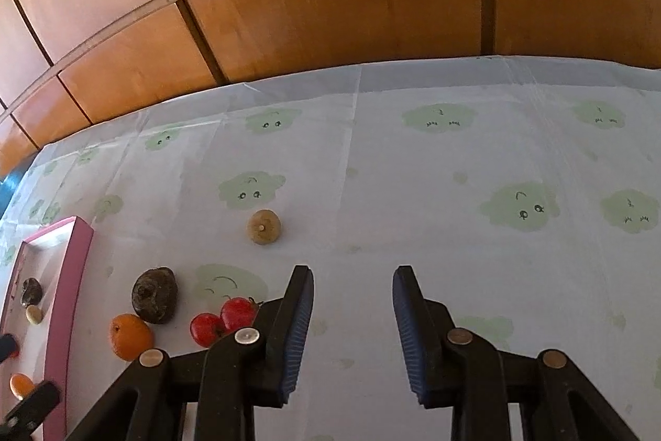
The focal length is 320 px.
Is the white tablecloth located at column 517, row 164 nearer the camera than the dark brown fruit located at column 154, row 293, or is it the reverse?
dark brown fruit
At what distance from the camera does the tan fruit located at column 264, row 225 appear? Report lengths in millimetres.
238
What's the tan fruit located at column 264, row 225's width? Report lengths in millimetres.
27
